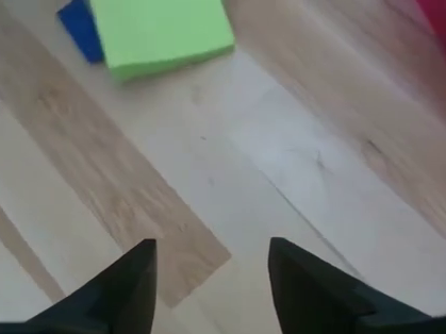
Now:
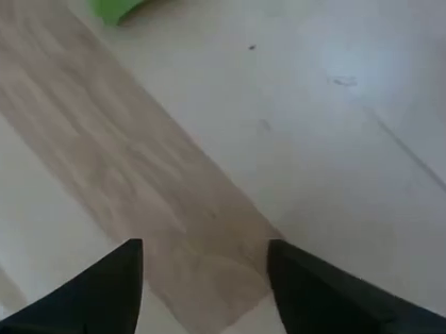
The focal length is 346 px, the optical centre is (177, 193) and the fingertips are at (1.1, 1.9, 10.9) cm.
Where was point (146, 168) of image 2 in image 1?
[143, 202]
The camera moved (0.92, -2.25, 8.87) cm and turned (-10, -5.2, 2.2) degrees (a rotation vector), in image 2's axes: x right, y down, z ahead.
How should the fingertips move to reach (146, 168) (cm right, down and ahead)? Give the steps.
In image 1: (143, 202)
Lens distortion: small
Corrected for the turn = (143, 202) rotated by (10, 5.2, -2.2) degrees = (174, 142)
Parallax in x = 174 - 146 = 28 px
Pixels from centre = 174 - 177 = -3 px
Depth = (focal length * move right - pixels from centre * move ahead) / parallax = (346 * 0.92 - (-3) * 8.87) / 28 = (318.32 - (-26.61)) / 28 = 344.93 / 28 = 12.3 cm
Right of the camera = (x - centre x) * depth / focal length = (146 - 177) * 12.3 / 346 = -1.1 cm
Down from the camera = (y - centre y) * depth / focal length = (168 - 193) * 12.3 / 346 = -0.9 cm
From the fingertips = (right, down, depth) - fingertips = (-1.1, -0.9, 12.3) - (1.1, 1.9, 10.9) = (-2.2, -2.8, 1.4) cm
Between the fingers? no
